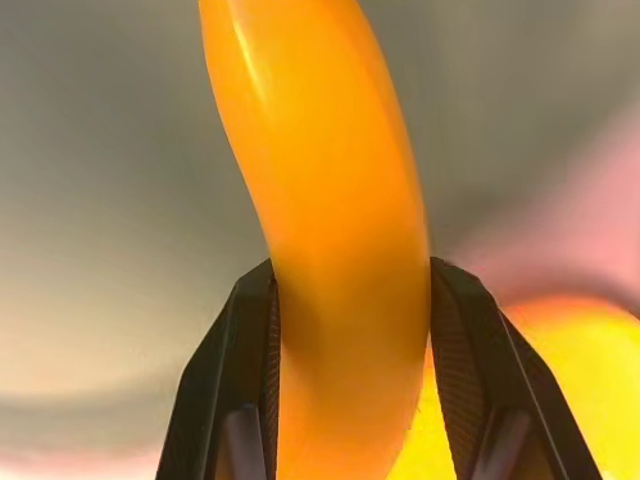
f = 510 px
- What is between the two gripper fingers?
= It is a long, smooth, slightly curved orange object.
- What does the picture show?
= A close-up of a long, glossy orange object between the dark fingers of a gripper, against a blurred background.
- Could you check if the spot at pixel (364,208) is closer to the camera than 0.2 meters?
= yes
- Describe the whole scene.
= A smooth, curved orange object sits between two dark gripper fingers. The background is blurry, with grey and pale areas on the left and pink on the right. A bright yellow shape is in the lower right.
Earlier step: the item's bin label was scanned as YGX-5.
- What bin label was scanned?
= The scanned bin label was YGX-5.
